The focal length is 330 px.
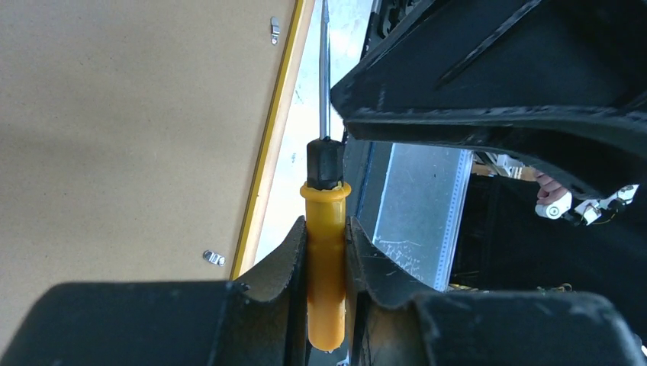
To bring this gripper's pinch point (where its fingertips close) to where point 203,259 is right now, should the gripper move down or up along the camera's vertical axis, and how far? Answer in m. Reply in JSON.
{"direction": "down", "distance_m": 0.043}

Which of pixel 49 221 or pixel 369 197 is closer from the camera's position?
pixel 49 221

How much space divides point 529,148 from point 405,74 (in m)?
0.08

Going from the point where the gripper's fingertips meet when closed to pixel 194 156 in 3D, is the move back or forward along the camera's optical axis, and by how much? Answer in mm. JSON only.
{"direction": "forward", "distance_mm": 103}

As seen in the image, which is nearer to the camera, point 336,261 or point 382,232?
point 336,261

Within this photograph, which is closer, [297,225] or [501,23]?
[501,23]

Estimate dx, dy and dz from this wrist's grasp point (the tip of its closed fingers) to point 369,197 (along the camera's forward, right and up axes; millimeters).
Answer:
(332, 59, -2)

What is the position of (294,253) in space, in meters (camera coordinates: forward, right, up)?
(0.104, -0.011, -0.022)

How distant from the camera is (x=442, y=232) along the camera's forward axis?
0.77m

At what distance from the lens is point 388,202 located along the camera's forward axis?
0.53m

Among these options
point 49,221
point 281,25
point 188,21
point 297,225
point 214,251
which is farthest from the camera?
point 281,25

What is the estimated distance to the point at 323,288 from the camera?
0.13 metres

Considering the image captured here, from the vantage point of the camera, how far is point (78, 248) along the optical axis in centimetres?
19.9

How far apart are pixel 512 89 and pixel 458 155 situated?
0.71 metres

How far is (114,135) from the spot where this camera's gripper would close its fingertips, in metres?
0.16

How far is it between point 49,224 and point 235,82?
0.526 feet

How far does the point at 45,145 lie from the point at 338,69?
0.29m

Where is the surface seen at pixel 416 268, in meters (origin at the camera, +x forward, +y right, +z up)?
(0.660, 0.175, -0.171)

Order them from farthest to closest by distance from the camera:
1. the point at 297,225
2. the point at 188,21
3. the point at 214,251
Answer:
1. the point at 214,251
2. the point at 188,21
3. the point at 297,225

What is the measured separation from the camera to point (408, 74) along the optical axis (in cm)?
10.9

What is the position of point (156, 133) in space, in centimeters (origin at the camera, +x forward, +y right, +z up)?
(22.8, -12.0, 3.4)

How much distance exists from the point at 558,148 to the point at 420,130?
0.06 meters

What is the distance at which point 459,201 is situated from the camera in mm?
835

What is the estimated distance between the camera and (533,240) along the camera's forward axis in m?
0.91

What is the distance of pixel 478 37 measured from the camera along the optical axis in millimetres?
103

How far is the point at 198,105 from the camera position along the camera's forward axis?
25.0 cm

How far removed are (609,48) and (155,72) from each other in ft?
0.79
